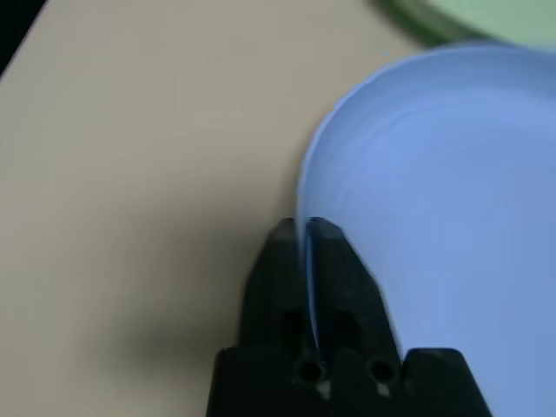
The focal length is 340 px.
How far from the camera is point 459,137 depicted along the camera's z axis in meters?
0.14

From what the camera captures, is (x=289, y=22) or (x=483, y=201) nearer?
(x=483, y=201)

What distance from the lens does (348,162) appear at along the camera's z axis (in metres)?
0.14

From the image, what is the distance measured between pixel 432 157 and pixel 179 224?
0.11 metres

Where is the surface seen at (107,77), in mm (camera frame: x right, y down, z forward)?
(-80, -61, 157)

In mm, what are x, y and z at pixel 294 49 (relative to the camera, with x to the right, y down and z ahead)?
(8, -78, 167)

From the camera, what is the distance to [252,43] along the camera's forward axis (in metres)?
0.17

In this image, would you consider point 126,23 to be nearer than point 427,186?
No

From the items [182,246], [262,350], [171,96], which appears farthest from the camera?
[171,96]

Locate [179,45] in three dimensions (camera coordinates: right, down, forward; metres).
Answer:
(-0.049, -0.080, 0.165)

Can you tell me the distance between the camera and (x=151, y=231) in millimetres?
132

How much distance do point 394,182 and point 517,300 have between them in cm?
6.4

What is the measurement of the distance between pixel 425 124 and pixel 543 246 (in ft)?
0.22

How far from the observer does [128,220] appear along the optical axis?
0.13 metres

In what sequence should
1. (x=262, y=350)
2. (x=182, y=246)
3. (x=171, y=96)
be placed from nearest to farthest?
1. (x=262, y=350)
2. (x=182, y=246)
3. (x=171, y=96)

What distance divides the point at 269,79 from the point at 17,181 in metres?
0.12

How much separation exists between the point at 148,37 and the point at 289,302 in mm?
152

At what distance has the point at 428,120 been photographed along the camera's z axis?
0.14 m

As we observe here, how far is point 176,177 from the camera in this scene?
14.0cm

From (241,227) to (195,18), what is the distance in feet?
0.37

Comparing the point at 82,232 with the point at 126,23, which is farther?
the point at 126,23

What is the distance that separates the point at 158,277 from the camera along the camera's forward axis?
0.416 ft

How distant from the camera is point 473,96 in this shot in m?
0.15
